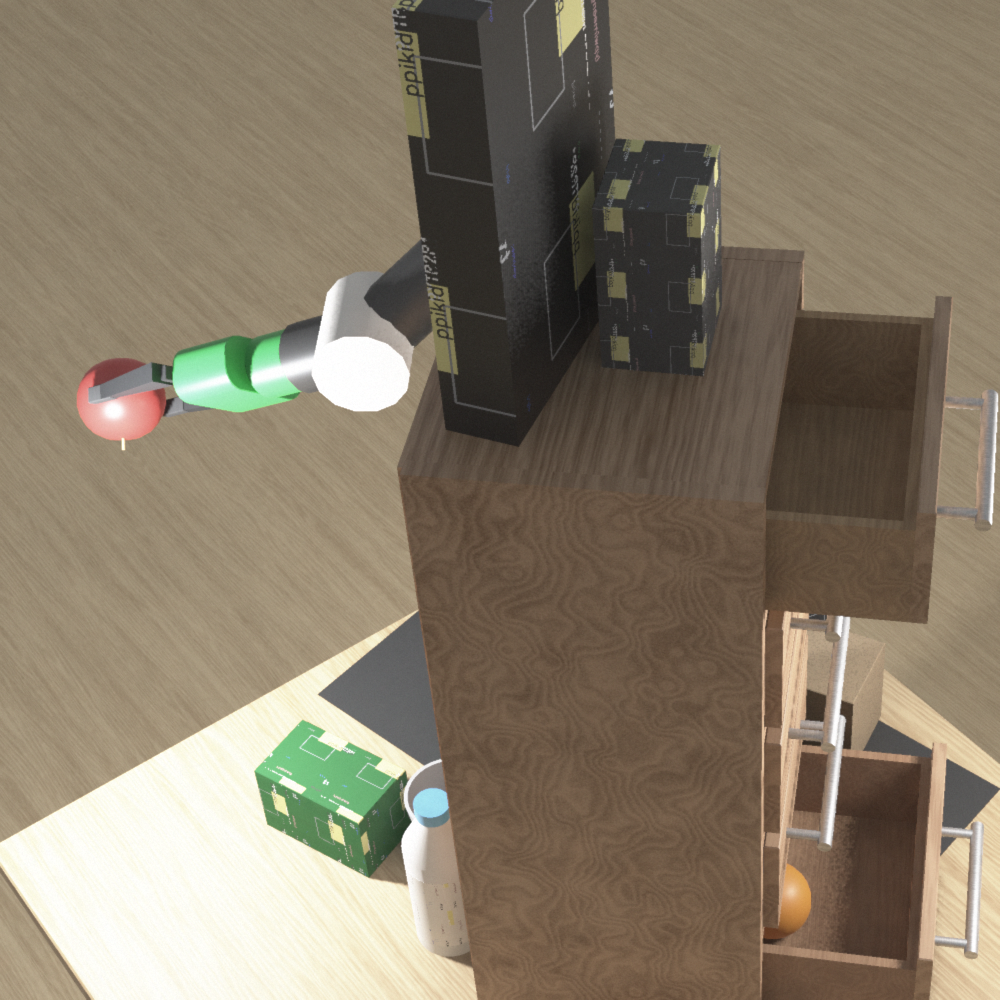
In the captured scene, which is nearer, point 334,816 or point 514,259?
point 514,259

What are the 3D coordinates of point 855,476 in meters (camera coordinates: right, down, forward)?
(0.249, -0.016, 1.487)

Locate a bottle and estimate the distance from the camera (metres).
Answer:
(435, 876), 1.729 metres

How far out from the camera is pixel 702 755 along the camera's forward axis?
4.866 ft

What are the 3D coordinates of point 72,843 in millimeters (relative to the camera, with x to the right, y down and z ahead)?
(-389, 312, 1928)

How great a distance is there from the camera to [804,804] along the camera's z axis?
1.86 metres

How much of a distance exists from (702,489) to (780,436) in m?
0.22

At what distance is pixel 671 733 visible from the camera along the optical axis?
4.835ft

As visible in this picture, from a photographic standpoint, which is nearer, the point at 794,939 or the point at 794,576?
the point at 794,576

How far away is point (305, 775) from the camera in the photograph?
186.4cm

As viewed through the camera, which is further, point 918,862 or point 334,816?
point 334,816

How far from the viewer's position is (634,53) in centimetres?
426.9

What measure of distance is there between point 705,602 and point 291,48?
3.22 metres

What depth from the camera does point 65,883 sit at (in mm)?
1895

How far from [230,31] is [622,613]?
10.834ft

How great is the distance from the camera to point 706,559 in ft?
4.43

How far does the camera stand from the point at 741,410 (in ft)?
4.50

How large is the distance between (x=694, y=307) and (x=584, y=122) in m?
0.14
